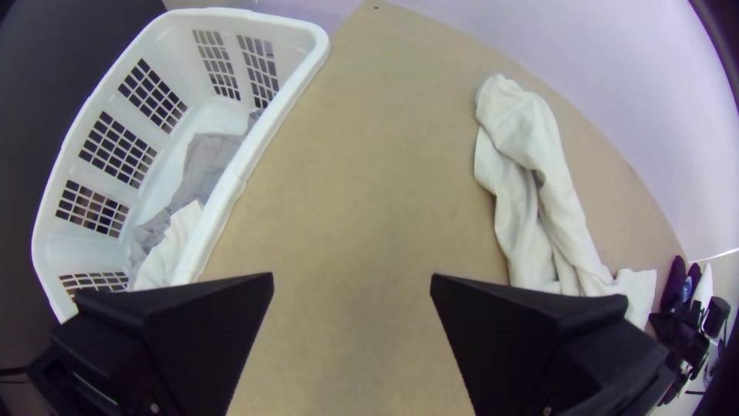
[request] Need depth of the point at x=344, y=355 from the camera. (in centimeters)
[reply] Roughly 22.1 cm
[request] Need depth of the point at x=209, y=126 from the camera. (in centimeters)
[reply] Roughly 52.6 cm
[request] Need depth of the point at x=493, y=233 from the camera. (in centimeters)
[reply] Roughly 25.2 cm
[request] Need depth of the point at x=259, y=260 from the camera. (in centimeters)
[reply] Roughly 23.7 cm
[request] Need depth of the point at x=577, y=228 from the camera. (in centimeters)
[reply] Roughly 21.4 cm
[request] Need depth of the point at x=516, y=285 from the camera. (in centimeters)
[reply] Roughly 22.6 cm
